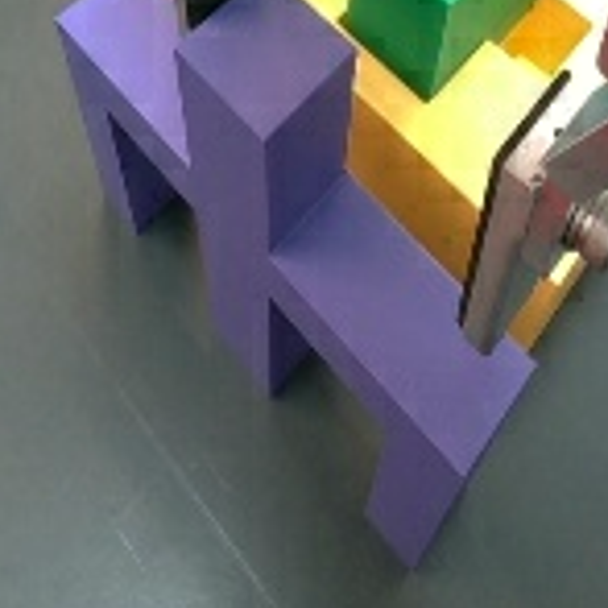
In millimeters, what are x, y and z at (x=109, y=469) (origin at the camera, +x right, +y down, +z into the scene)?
(-63, 40, 210)

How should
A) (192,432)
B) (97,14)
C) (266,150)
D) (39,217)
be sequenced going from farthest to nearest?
(39,217) → (192,432) → (97,14) → (266,150)

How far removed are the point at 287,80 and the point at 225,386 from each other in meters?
0.102

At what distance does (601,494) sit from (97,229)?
19.4 cm

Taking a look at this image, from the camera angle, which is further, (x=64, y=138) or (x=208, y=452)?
(x=64, y=138)

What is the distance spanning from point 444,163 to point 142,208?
11.2 centimetres

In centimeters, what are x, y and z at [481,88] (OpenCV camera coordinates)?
(5.8, -5.2, 20.8)

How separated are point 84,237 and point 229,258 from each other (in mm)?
86

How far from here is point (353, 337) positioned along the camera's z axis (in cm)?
15.7

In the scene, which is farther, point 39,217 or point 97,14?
point 39,217

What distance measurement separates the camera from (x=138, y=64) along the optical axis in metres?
0.189

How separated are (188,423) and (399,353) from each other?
9.0 cm

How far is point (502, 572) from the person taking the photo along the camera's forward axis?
20.2 cm

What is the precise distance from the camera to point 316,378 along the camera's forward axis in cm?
22.6

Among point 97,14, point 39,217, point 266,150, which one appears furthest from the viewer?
point 39,217

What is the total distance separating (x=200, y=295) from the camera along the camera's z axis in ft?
0.778

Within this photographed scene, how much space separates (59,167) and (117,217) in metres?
0.031

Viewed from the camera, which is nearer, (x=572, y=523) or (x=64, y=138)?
(x=572, y=523)

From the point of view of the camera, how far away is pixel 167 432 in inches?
8.50

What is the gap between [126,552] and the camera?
0.656ft

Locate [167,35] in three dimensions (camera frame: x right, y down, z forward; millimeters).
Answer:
(-41, -61, 193)

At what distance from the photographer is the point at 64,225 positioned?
24.7 cm

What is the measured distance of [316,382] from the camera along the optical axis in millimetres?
225
